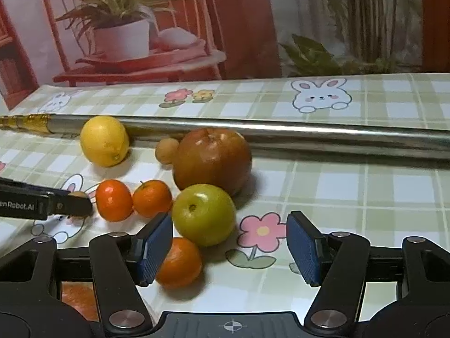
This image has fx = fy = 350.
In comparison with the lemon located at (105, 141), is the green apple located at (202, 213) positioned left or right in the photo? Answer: right
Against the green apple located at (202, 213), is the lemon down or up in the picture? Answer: up
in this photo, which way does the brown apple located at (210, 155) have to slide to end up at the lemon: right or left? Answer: left
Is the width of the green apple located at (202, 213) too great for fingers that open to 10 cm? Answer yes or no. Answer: no
